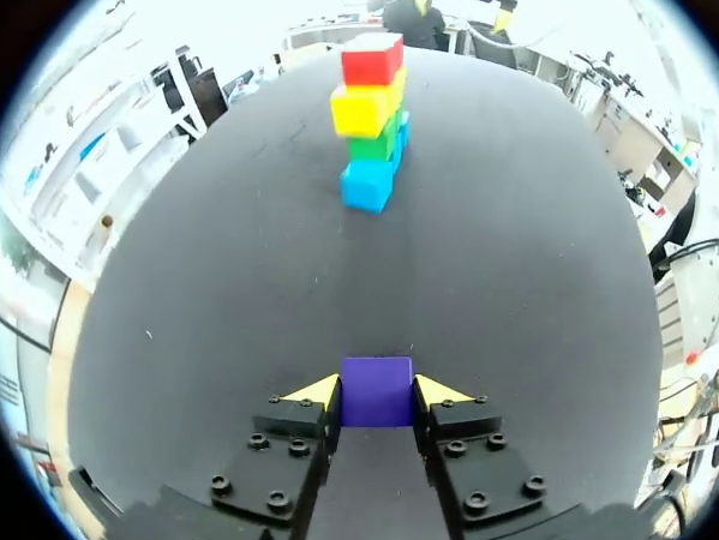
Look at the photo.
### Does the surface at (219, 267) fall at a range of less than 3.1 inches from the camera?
No

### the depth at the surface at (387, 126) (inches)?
6.2 inches, roughly.

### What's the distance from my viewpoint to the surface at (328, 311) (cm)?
Depth: 16.2 centimetres.

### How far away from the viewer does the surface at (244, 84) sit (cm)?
149.0 centimetres from the camera.

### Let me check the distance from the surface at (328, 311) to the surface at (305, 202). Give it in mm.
~102 millimetres

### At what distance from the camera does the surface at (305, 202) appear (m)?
It's about 0.211 metres away.

